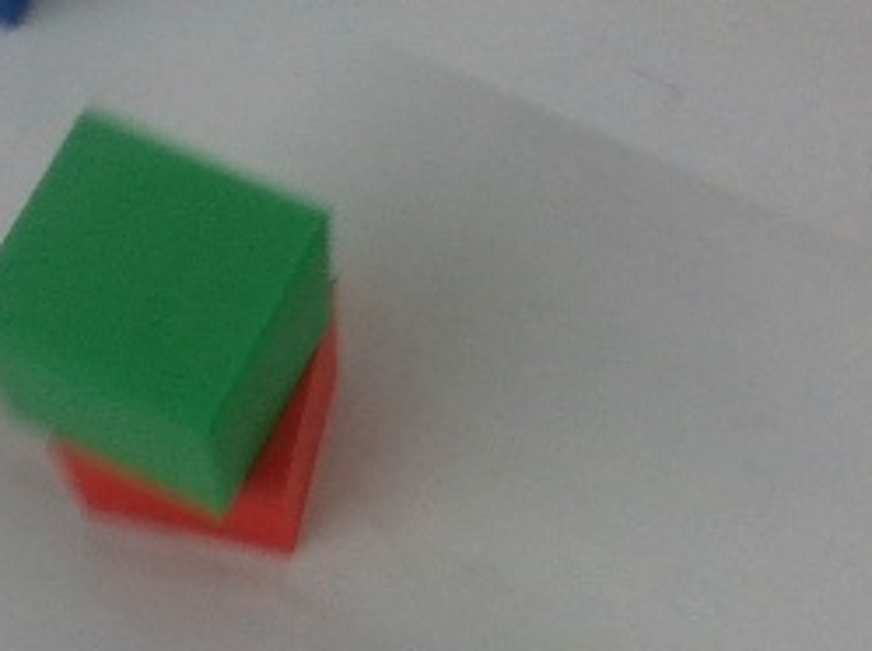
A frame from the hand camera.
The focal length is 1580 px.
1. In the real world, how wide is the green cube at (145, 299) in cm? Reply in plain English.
Measured across, the green cube at (145, 299) comes to 6.6cm.
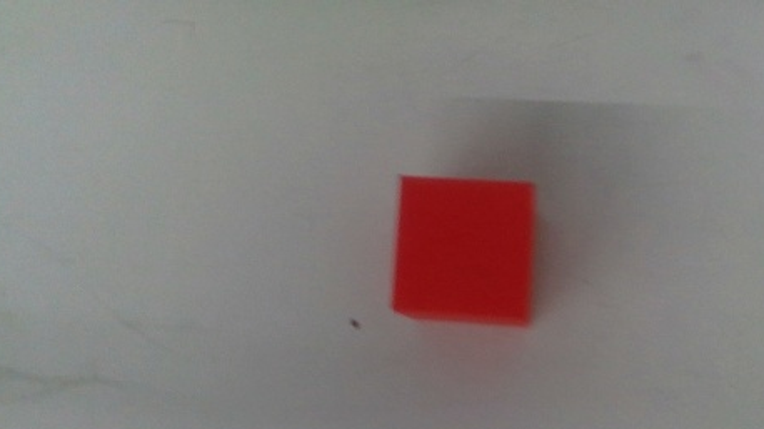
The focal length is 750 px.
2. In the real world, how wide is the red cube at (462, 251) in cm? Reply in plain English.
Measured across, the red cube at (462, 251) comes to 5.1cm.
